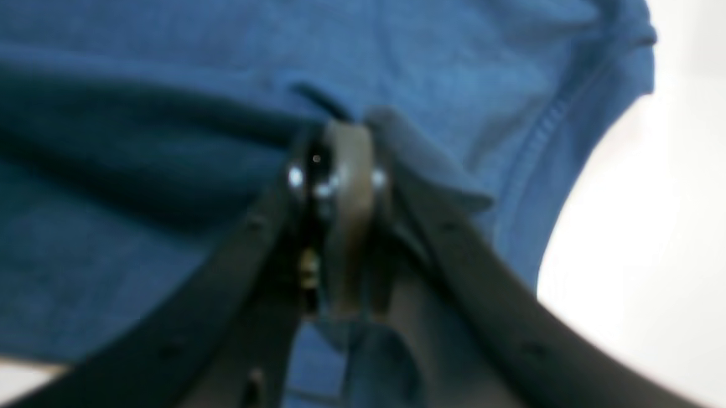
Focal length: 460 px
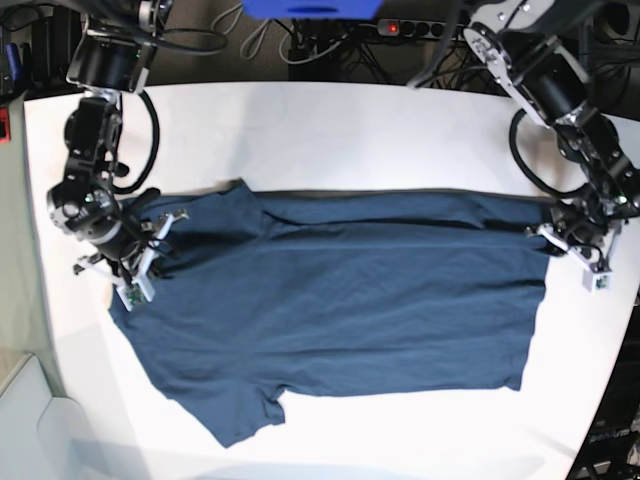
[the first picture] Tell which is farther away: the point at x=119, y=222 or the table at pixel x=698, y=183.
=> the table at pixel x=698, y=183
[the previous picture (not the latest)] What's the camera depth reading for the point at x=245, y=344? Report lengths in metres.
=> 0.067 metres
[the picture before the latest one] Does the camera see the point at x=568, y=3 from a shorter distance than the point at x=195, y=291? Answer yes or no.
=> no
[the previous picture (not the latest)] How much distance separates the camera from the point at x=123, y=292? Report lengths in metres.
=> 0.143 metres
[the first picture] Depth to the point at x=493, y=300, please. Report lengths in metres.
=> 0.067 metres
